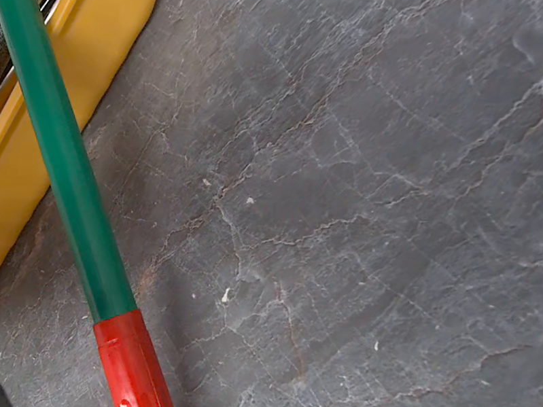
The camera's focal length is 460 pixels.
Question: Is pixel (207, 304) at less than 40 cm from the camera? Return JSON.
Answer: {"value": true}

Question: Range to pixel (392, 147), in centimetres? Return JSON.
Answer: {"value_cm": 22.1}

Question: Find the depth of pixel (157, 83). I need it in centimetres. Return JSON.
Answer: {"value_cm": 28.9}

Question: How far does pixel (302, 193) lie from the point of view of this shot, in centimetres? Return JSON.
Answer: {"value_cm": 23.3}

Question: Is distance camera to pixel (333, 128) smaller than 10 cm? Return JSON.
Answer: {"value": false}

